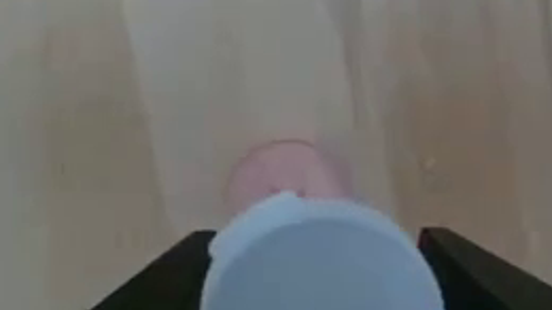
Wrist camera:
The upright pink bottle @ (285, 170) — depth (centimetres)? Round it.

13 centimetres or so.

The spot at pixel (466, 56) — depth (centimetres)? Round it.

13 centimetres or so.

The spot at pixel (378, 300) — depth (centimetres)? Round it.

7 centimetres or so.

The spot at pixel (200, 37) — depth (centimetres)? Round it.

13 centimetres or so.

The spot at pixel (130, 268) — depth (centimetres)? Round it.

13 centimetres or so.

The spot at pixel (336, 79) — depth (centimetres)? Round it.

13 centimetres or so.

